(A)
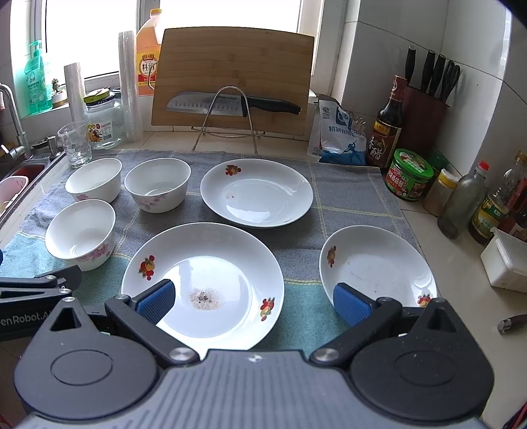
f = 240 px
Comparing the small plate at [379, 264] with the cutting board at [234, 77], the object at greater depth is the cutting board.
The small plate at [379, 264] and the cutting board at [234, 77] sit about 48 cm from each other.
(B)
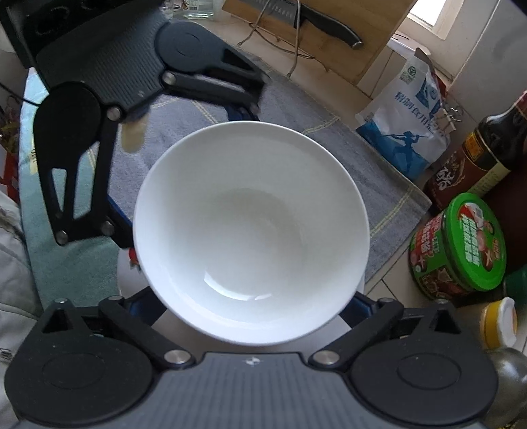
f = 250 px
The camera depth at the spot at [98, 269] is 19 cm.
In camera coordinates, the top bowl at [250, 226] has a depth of 14 cm.
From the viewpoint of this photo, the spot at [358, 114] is 36 cm away.
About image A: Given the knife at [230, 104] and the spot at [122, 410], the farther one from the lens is the knife at [230, 104].
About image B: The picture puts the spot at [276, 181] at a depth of 14 cm.
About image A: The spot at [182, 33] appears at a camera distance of 43 cm.
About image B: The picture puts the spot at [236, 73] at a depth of 15 cm.
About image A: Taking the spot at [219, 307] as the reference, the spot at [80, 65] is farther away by 15 cm.
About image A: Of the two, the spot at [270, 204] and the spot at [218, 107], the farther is the spot at [218, 107].
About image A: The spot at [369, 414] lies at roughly 3 cm from the camera.
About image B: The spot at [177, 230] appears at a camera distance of 12 cm.
